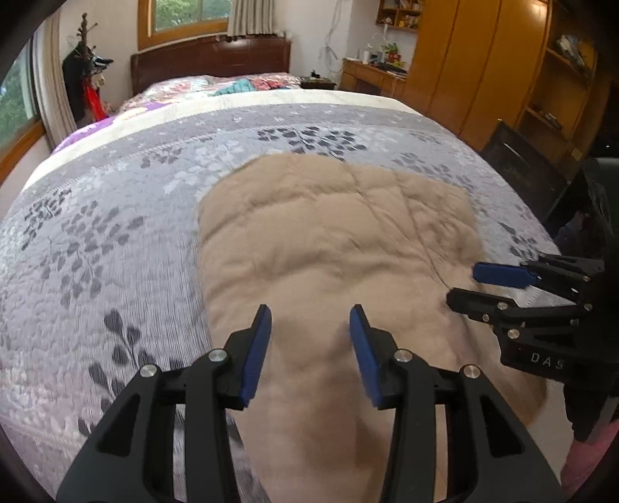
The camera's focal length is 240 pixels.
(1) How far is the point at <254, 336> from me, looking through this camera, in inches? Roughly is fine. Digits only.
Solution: 4
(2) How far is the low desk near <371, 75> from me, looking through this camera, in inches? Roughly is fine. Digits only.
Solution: 78
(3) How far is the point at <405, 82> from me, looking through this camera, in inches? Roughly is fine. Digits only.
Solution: 64
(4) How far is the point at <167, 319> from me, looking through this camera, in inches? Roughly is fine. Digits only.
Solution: 7
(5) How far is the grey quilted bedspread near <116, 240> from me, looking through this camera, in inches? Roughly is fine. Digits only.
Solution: 9
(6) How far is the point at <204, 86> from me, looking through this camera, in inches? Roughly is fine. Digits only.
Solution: 65
